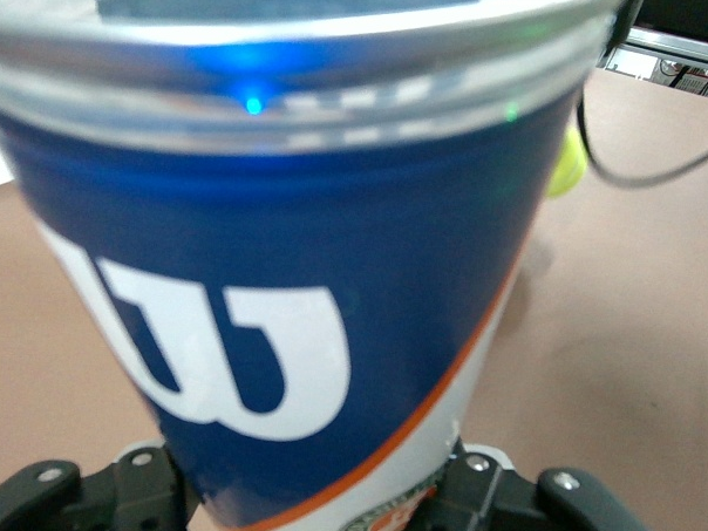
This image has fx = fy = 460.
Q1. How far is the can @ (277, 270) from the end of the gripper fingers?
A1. ~13 cm.

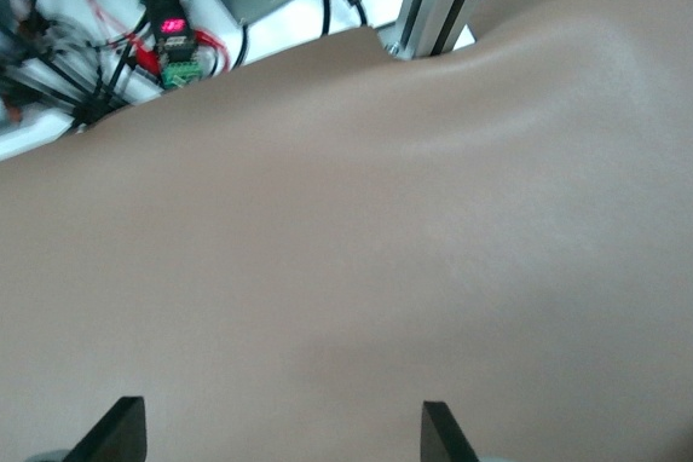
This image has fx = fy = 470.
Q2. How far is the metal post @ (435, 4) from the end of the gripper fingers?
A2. ~30 cm.

